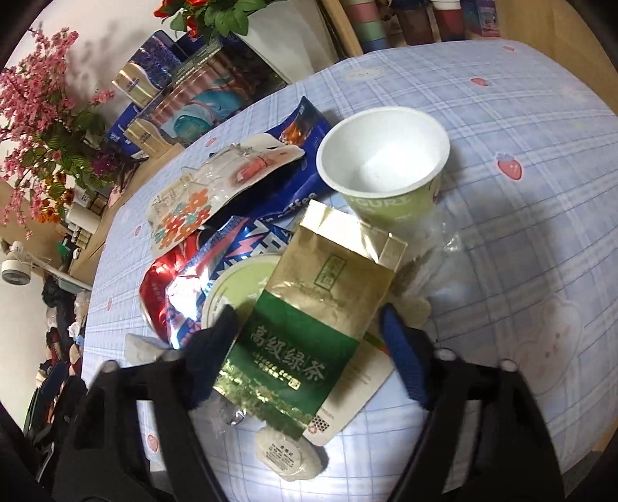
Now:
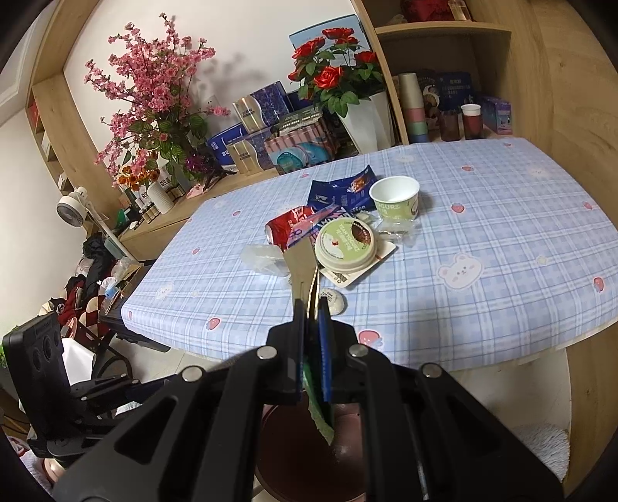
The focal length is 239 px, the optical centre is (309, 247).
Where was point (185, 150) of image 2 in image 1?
[87, 156]
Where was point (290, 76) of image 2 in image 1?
[156, 13]
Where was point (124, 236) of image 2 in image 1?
[72, 269]
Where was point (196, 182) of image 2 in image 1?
[112, 184]
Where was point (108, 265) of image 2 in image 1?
[70, 306]
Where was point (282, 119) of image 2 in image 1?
[174, 75]
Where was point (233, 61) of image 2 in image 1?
[108, 34]
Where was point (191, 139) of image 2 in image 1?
[92, 140]
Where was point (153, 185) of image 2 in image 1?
[72, 208]
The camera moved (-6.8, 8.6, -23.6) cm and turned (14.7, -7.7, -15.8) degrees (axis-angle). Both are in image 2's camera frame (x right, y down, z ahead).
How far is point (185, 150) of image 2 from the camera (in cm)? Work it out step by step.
In image 1: (87, 156)
Lens distortion: too large to triangulate
Estimated depth ≈ 106.2 cm
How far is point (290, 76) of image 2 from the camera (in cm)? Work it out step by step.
In image 1: (156, 13)
Lens distortion: too large to triangulate
Estimated depth ≈ 56.4 cm
